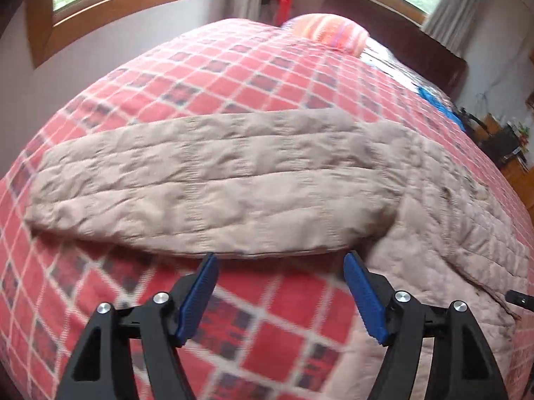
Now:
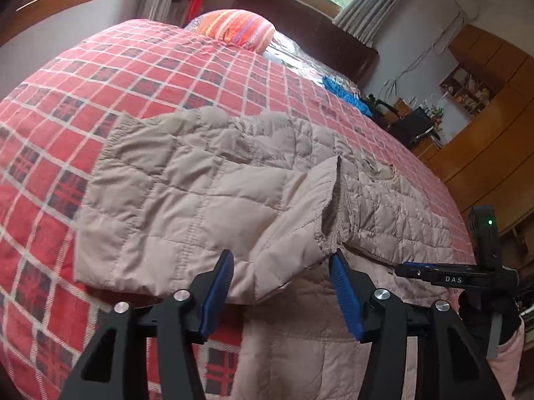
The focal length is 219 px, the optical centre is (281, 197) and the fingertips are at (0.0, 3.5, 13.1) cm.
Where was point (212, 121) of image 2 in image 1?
[339, 123]
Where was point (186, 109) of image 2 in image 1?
[309, 108]
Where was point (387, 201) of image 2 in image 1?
[483, 222]
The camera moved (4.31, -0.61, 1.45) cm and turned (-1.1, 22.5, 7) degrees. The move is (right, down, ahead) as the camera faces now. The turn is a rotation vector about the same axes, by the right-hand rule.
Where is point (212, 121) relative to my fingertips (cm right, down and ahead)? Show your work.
Same point in image 1: (339, 123)
Lens distortion: too large to triangulate
Depth by eye ≈ 26.7 cm
Right of the camera ≈ -9.1 cm
Down from the camera ≈ -10.1 cm
From the fingertips = (right, down, depth) − fingertips = (-9.1, -10.1, 26.7) − (0.0, 3.5, 13.1) = (-9.1, -13.6, 13.6) cm
If I closed now, would that point be between the fingertips? no
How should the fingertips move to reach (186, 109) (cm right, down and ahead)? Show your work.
Same point in image 1: (309, 108)
Lens distortion: too large to triangulate
Depth by eye ≈ 28.0 cm
Right of the camera ≈ -13.9 cm
Down from the camera ≈ -13.0 cm
From the fingertips = (right, down, depth) − fingertips = (-13.9, -13.0, 28.0) − (0.0, 3.5, 13.1) = (-13.9, -16.5, 14.9) cm
If I closed now, would that point be between the fingertips? no
